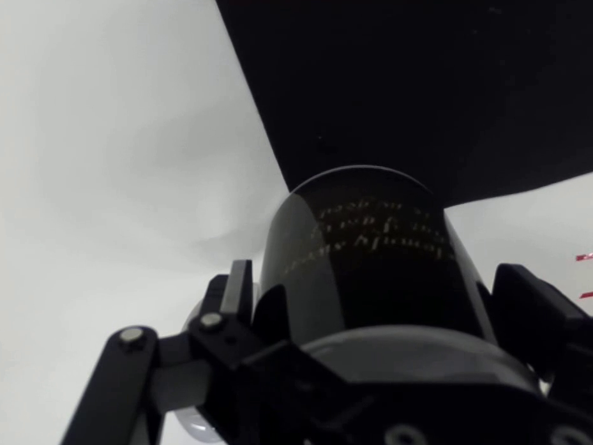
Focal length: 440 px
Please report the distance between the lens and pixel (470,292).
approx. 135 millimeters
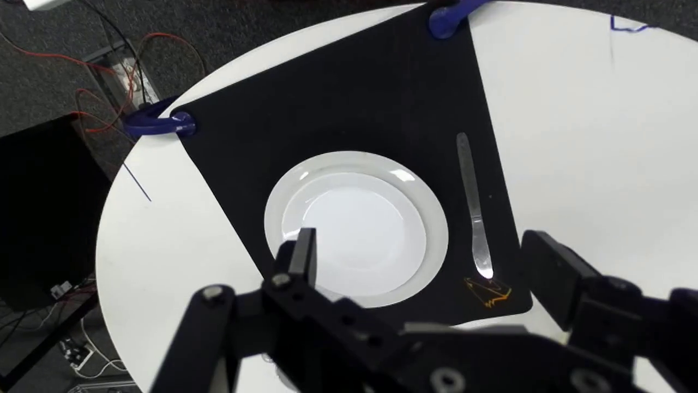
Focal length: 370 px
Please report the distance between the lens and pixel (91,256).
approx. 1338 millimeters
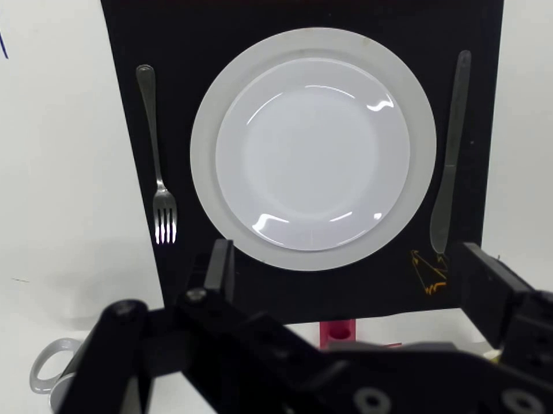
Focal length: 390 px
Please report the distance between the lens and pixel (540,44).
approx. 385 millimeters
